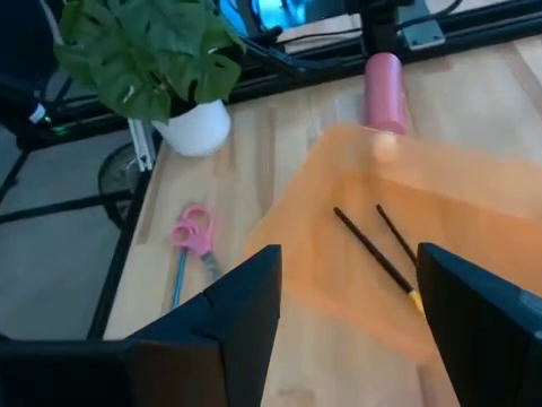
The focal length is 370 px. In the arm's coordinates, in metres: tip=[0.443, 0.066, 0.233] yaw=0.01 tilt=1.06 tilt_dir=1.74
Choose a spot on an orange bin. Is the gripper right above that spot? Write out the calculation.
Orange bin: pixel (498, 208)
Going straight down, the gripper lands: below the picture
Offset right in the picture: about 0.107 m
Offset up in the picture: about 0.176 m
Picture right, in the arm's axes = (cos(yaw), sin(yaw)) = (cos(0.01), sin(0.01)) = (1.000, 0.010)
Picture up, in the arm's axes = (-sin(yaw), cos(yaw)) = (-0.010, 1.000)
Move = offset right * picture right + offset up * picture up = 0.107 * (1.000, 0.010) + 0.176 * (-0.010, 1.000) = (0.105, 0.177) m
Goal = tip + move = (0.443, 0.066) + (0.105, 0.177) = (0.548, 0.243) m
Distance to move = sqrt(0.105^2 + 0.177^2) = 0.206 m
Lined up (within 0.02 m)? 0.206 >= 0.02, so no
